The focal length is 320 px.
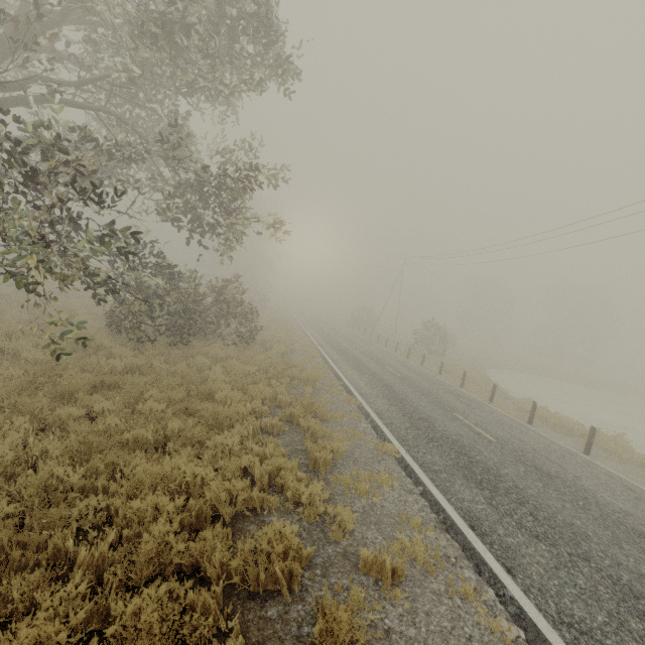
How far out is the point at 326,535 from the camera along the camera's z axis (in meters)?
4.91

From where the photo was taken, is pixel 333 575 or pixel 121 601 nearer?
pixel 121 601

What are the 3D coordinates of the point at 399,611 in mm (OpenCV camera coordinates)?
(937, 3508, 3918)

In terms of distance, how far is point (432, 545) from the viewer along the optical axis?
5.18m

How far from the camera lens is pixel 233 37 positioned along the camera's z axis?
26.3ft

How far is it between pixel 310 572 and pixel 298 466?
232 cm

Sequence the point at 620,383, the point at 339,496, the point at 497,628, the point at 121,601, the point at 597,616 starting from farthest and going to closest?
the point at 620,383 > the point at 339,496 > the point at 597,616 > the point at 497,628 > the point at 121,601

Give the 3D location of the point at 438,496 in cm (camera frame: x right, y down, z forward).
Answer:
(231, 344, 639)

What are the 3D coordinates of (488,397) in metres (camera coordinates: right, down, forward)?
(8.99, 4.07, 17.48)

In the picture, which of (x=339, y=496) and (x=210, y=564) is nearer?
(x=210, y=564)

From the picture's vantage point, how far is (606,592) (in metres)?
4.63

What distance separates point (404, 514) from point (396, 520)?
295 mm

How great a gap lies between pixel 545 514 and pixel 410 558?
136 inches

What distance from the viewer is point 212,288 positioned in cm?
1772

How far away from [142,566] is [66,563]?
99cm

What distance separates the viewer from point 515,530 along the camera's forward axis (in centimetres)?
569

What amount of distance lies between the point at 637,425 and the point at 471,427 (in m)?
19.4

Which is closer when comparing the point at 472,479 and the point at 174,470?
the point at 174,470

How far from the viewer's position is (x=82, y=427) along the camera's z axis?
614 centimetres

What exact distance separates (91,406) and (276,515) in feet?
16.6

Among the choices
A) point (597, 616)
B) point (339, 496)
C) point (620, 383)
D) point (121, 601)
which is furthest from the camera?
point (620, 383)

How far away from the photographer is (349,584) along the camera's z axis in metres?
4.14
